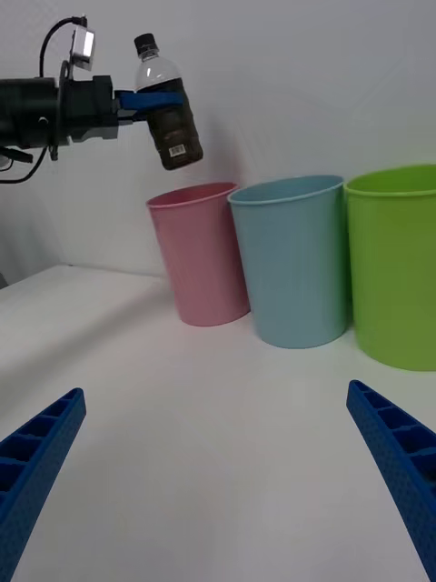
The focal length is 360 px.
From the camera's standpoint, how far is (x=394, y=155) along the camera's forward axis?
1.461 ft

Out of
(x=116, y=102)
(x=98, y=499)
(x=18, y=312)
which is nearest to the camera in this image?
(x=98, y=499)

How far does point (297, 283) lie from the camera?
446mm

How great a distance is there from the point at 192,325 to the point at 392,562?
0.42 m

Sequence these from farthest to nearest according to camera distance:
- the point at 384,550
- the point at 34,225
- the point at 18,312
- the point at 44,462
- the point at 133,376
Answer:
the point at 34,225 → the point at 18,312 → the point at 133,376 → the point at 384,550 → the point at 44,462

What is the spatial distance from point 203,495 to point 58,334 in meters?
0.46

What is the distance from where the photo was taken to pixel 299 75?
0.47 m

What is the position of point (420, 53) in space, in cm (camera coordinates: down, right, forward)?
(-26.4, 22.6, 38.7)

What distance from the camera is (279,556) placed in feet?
0.87

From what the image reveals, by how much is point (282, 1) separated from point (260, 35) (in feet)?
0.15

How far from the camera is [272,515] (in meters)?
0.29

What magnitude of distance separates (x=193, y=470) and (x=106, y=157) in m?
0.66

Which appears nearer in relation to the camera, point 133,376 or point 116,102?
point 116,102

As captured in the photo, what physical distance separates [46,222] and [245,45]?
2.632ft

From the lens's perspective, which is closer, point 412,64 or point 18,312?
point 412,64

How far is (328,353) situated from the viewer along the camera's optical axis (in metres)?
0.47

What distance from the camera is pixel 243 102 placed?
0.53 meters

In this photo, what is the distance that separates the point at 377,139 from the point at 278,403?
351 millimetres

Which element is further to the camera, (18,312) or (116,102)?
(18,312)

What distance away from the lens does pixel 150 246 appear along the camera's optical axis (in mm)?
834

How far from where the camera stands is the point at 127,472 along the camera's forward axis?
36.0cm

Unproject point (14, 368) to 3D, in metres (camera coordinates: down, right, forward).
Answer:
(0.124, -0.331, 0.585)

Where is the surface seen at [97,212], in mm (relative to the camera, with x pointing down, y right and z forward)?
(-203, -291, 890)
